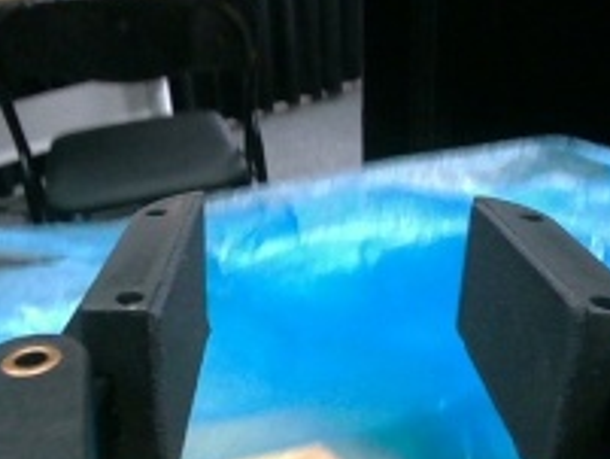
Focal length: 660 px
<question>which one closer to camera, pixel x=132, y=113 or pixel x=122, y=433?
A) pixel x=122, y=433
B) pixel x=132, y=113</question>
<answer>A) pixel x=122, y=433</answer>
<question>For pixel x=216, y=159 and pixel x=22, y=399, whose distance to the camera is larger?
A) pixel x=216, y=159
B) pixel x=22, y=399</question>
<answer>A) pixel x=216, y=159</answer>
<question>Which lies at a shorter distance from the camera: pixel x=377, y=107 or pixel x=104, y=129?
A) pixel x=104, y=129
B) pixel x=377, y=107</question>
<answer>A) pixel x=104, y=129</answer>
